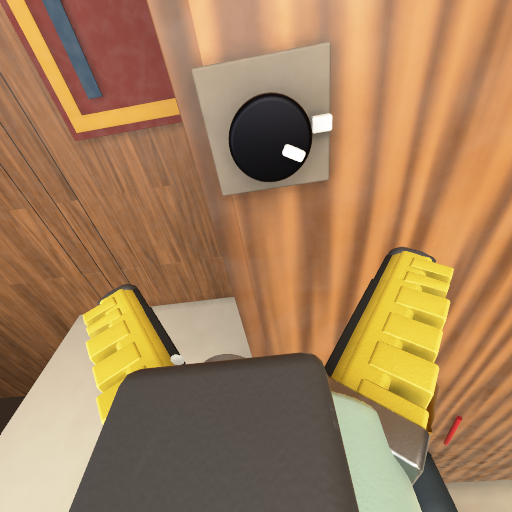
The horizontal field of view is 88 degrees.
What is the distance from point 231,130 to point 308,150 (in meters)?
0.056

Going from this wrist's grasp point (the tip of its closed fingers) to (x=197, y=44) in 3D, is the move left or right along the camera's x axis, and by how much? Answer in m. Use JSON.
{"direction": "left", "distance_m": 0.044}

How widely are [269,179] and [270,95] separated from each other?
55 mm

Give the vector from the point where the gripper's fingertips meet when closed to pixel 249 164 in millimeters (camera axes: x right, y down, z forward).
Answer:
(-7, -84, 66)

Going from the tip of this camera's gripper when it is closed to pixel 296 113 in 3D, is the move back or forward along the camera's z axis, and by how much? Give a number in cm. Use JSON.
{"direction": "forward", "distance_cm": 4.5}

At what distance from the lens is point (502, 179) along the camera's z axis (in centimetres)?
25.1

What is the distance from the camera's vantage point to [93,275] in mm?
1674

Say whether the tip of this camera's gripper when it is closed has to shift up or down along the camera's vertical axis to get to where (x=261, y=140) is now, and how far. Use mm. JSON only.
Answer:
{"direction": "up", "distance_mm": 97}

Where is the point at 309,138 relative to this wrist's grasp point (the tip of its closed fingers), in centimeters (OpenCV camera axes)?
(3.5, -9.9, 5.5)

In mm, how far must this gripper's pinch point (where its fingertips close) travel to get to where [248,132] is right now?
114

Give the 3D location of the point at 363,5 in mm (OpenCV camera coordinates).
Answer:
(72, -168, 177)

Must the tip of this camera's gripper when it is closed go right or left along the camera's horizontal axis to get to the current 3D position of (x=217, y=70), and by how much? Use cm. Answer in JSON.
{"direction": "left", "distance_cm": 3.0}

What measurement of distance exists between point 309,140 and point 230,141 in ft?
0.182

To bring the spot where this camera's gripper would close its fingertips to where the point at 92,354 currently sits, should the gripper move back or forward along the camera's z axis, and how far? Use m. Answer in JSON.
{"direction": "back", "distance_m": 0.037}

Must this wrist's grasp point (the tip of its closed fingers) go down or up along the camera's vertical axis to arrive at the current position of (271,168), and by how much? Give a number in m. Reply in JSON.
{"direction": "up", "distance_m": 0.082}

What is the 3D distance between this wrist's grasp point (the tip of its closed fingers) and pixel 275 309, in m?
0.240

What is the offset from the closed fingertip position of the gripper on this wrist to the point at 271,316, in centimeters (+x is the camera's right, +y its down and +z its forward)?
(1.9, 6.9, 24.1)

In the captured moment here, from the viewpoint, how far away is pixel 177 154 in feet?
4.017

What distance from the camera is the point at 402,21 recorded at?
18.2cm

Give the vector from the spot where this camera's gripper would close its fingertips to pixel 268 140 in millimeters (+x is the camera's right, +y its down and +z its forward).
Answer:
(6, -97, 55)
